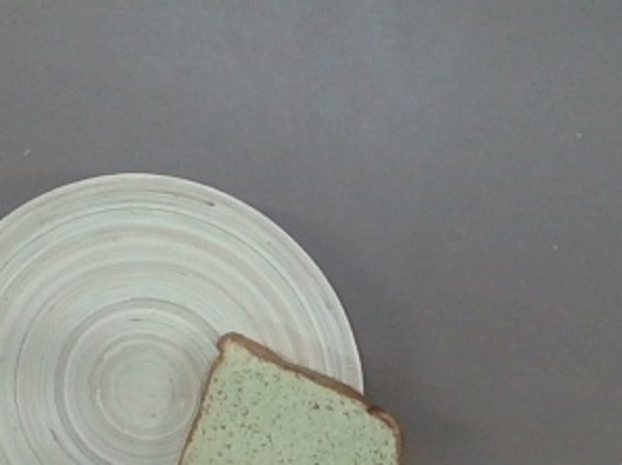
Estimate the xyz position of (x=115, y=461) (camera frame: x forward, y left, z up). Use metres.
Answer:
(0.553, 0.139, -0.163)

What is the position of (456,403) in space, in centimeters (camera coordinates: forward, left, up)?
(57.7, -10.2, -12.2)

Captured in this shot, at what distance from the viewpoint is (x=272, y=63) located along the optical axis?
1.821ft

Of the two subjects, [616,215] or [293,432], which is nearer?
[293,432]

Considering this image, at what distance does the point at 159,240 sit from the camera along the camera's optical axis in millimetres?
534

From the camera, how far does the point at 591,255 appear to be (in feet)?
1.890

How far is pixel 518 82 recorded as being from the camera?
0.566m

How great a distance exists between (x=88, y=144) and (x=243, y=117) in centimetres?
10.7

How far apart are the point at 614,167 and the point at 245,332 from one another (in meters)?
0.270

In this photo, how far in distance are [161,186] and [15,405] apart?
18.7 cm

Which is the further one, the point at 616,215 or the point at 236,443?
the point at 616,215

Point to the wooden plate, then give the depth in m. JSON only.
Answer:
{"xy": [67, 386], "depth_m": 0.548}

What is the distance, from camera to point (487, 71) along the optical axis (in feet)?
1.850

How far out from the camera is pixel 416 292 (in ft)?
1.873

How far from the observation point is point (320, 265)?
567mm

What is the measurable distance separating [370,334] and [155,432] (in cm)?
16.7

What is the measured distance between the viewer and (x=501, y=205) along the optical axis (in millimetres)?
571
